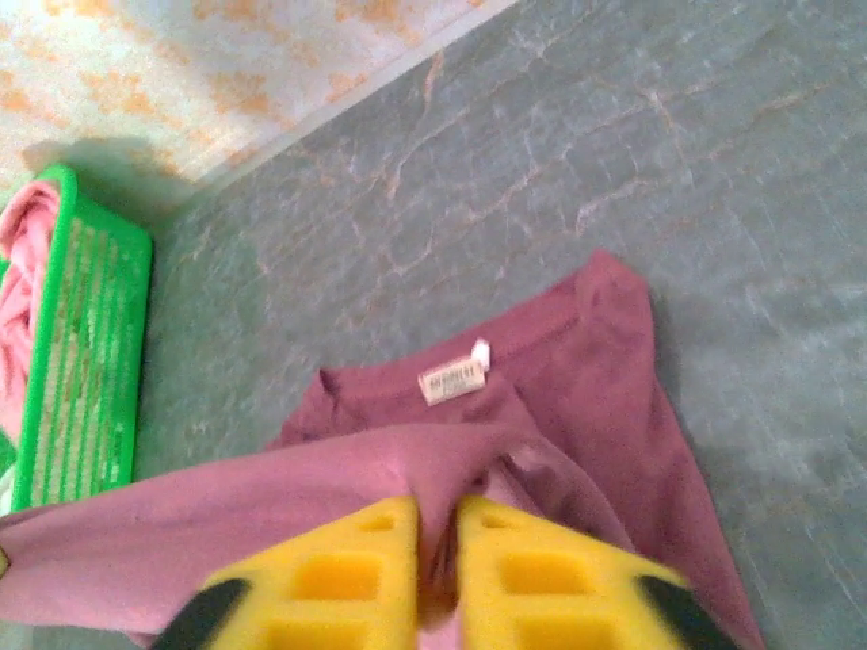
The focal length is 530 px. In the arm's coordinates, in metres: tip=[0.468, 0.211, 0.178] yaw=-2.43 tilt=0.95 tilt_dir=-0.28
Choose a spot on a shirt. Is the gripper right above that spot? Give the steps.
Shirt: at (203, 515)
Where the gripper would land: (672, 497)
Offset right in the image ≈ -0.083 m
Offset up in the image ≈ -0.003 m
Image right, in the arm's axes = (cos(yaw), sin(yaw)) = (cos(-2.43), sin(-2.43)) = (-0.757, -0.653)
Image up, in the arm's axes = (-sin(yaw), cos(yaw)) = (0.653, -0.757)
Move = offset right × image right + offset up × image up = -0.083 × (-0.757, -0.653) + (-0.003) × (0.653, -0.757) = (0.061, 0.056) m
Target = tip + move = (0.468, 0.211) + (0.061, 0.056) = (0.529, 0.267) m
Distance to move = √(0.061² + 0.056²) = 0.083 m
Lined up (within 0.02 m)? 0.083 ≥ 0.02, so no
